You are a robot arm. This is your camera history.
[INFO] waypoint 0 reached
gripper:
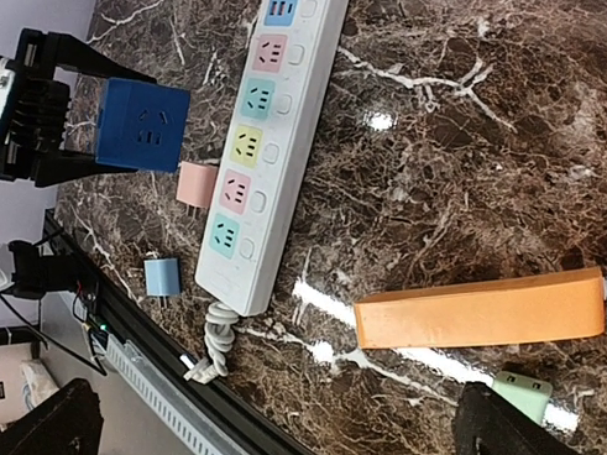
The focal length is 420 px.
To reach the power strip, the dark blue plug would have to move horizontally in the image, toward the right.
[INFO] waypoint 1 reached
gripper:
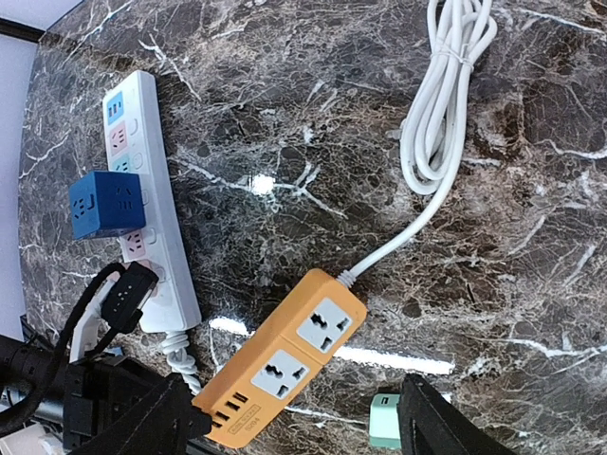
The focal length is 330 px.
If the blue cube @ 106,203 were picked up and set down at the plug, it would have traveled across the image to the right.
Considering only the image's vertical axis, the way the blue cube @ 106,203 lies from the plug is up.
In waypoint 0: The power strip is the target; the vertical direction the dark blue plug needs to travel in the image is up.
